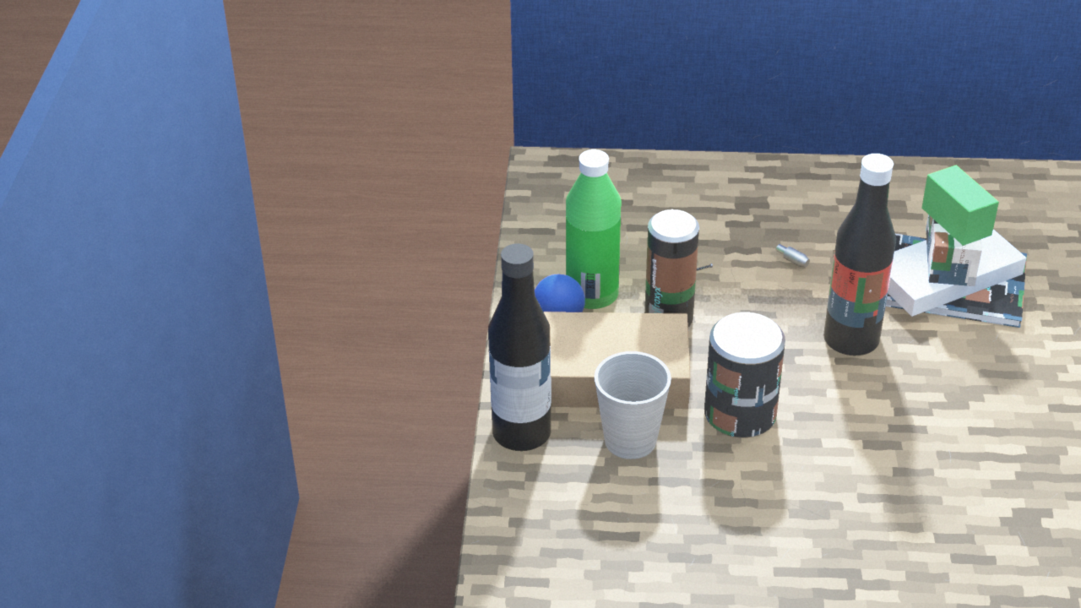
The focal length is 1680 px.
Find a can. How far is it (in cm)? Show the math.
Pixel: (744, 375)
Edges: (736, 436), (750, 314)
Size in the image = sqrt((750 - 736)**2 + (436 - 314)**2) = 123 px
Actual size ~ 12.5 cm
Depth = focal length * actual size / size in the image = 1680 * 12.5 / 123 = 170.7 cm
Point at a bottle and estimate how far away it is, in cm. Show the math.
Pixel: (519, 357)
Edges: (489, 347), (550, 346)
Size in the image = sqrt((550 - 489)**2 + (347 - 346)**2) = 61 px
Actual size ~ 5.8 cm
Depth = focal length * actual size / size in the image = 1680 * 5.8 / 61 = 159.7 cm
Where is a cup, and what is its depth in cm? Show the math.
Pixel: (632, 385)
Edges: (628, 351), (645, 455)
Size in the image = sqrt((645 - 628)**2 + (455 - 351)**2) = 105 px
Actual size ~ 10.5 cm
Depth = focal length * actual size / size in the image = 1680 * 10.5 / 105 = 168.0 cm
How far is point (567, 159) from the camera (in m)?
2.060
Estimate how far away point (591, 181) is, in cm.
175.5
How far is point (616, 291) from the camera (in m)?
1.853
